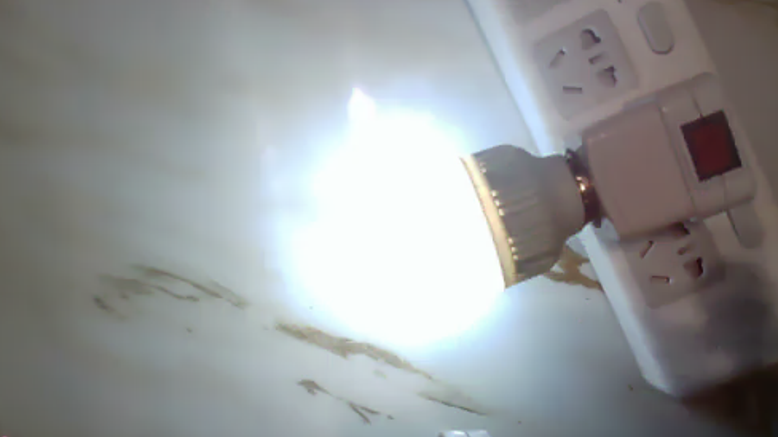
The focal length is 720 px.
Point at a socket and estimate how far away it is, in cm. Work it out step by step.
Position in the image: (579, 55)
Edges: (565, 27), (602, 103)
Size in pixels = √((602 − 565)² + (103 − 27)²) = 85 px
Real size ≈ 3.4 cm
Depth = focal length × real size ÷ size in pixels = 720 × 3.4 ÷ 85 = 28.8 cm
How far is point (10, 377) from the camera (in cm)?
35.3
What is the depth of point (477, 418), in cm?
33.9
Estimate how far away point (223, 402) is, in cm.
34.7
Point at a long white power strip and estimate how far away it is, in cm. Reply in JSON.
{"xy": [742, 321], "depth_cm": 29.4}
